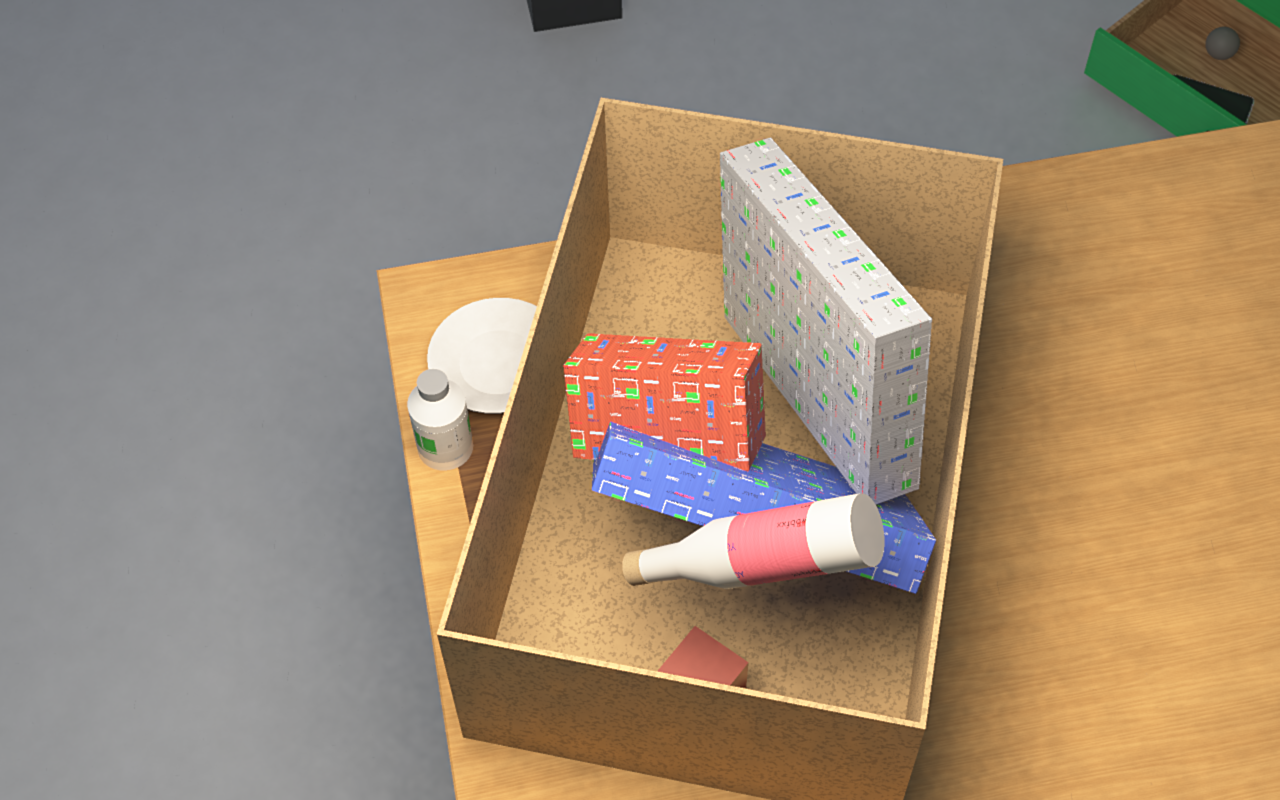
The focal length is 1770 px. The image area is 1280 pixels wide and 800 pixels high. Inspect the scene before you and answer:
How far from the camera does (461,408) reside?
5.645ft

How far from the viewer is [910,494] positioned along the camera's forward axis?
1757 millimetres

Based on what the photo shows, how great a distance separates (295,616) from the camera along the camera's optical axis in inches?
99.41

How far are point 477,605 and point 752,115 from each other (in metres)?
1.649

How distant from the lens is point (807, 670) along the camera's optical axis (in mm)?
1655

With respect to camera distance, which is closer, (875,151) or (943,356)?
(875,151)

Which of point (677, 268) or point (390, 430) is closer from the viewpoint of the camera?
point (677, 268)

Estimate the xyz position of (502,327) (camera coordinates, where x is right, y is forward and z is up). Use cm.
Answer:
(-14.6, 187.0, 7.7)

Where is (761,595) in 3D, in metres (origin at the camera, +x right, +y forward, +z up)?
(0.117, 1.698, -0.188)

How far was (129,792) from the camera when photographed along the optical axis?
238.5 centimetres

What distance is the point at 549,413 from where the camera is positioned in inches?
69.07

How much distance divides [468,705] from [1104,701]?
588 mm

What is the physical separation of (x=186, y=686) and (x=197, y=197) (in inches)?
34.97

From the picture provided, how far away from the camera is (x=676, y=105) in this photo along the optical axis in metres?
3.047

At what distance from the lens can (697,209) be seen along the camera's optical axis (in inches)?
73.48

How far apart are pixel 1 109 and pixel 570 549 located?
1.813m

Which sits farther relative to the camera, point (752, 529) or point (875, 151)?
point (875, 151)

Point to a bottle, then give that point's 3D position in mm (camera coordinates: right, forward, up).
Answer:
(440, 421), at (-193, 1711, -21)
